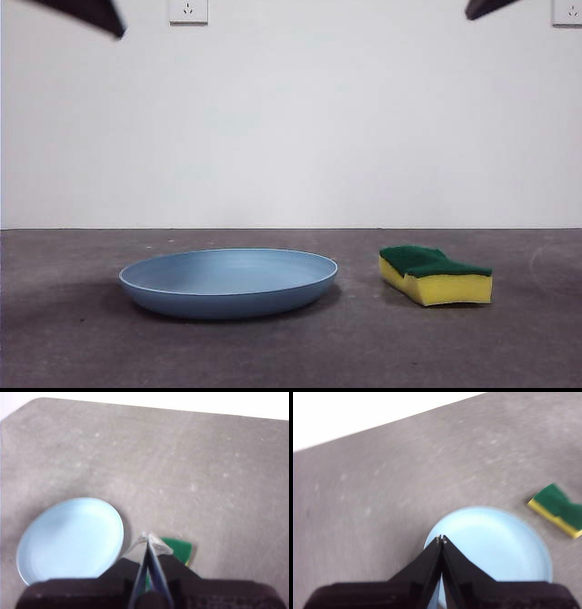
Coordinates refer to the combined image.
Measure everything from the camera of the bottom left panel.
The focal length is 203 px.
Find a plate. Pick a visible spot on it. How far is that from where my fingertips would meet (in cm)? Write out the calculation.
Where the fingertips would meet: pixel (147, 539), depth ≈ 13.4 cm
Plate: pixel (70, 539), depth ≈ 40.3 cm
Forward = object depth − fingertip depth = 40.3 − 13.4 = 26.9 cm
Right of the fingertips ≈ -15.3 cm
Down from the fingertips ≈ 5.1 cm
Total distance = √(forward² + right² + down²) = √(26.9² + (-15.3)² + 5.1²) = 31.4 cm
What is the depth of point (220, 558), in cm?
35.7
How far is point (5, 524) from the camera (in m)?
0.449
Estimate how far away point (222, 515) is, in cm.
41.3
